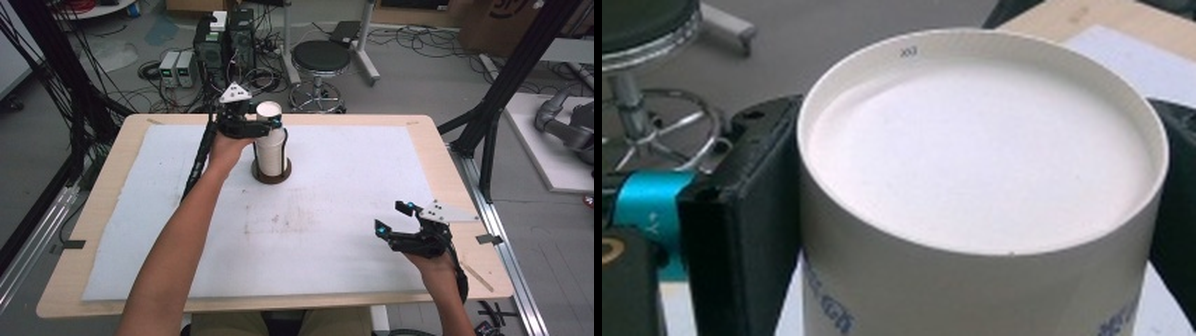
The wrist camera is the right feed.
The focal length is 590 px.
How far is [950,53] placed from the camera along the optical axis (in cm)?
10.6

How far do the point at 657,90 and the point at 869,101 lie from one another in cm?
137.9

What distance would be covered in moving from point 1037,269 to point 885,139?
3.1 centimetres

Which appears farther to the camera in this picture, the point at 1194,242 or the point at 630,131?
the point at 630,131

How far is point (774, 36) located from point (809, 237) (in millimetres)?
1782

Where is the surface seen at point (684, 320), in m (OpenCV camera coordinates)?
(-0.105, 0.075, 0.296)

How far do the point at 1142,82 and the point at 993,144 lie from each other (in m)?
0.419

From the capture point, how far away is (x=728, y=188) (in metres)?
0.076

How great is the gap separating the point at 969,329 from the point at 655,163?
1306 millimetres

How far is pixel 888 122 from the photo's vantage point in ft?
0.304

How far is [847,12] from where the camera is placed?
6.271 feet

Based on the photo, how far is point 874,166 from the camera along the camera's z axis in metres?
0.085

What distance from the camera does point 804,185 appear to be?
8.5 cm

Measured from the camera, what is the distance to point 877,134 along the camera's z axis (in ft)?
0.298

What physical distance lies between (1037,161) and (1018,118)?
0.010m

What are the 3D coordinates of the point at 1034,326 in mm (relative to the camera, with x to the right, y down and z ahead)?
(17, 20, 75)

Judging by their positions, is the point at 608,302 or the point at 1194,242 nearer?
the point at 608,302

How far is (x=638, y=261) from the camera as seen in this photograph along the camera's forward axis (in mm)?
69

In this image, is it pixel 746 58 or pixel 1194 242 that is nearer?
pixel 1194 242

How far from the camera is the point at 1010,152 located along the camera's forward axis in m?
0.088

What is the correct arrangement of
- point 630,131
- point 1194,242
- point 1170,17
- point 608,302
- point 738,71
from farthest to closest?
1. point 738,71
2. point 630,131
3. point 1170,17
4. point 1194,242
5. point 608,302

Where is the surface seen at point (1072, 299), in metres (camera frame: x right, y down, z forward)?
(0.022, 0.016, 0.074)

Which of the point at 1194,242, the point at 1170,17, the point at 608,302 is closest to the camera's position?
the point at 608,302
